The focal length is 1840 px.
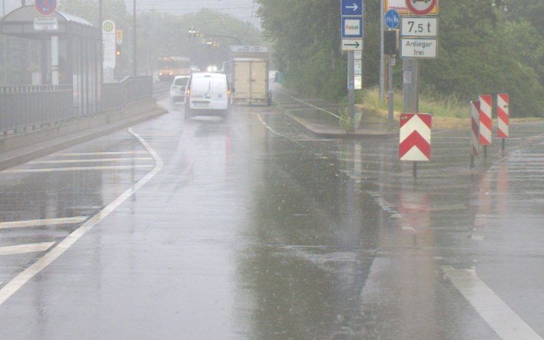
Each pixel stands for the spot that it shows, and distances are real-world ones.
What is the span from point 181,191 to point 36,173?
234cm

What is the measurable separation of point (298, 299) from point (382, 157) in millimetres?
2628

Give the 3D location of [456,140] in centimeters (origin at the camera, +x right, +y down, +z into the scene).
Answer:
(296, -47, 2938)

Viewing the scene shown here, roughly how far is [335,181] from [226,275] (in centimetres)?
230

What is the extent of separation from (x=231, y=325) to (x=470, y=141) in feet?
15.7

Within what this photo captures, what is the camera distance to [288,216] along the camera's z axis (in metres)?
29.5

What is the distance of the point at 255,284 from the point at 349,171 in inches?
92.5

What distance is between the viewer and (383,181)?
29.5m

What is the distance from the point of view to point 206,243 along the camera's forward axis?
29.3m

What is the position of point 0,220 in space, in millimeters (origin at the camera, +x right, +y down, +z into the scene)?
(-4211, 777, 28497)

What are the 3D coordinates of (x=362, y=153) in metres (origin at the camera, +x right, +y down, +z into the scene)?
(1.44, -0.25, 29.37)

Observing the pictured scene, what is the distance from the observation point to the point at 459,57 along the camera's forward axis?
29.3m

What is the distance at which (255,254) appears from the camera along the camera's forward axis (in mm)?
29409

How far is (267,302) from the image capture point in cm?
2932

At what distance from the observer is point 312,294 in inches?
1157

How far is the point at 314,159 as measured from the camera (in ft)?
96.6

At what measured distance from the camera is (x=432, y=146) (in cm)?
2943

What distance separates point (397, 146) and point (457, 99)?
1214 mm
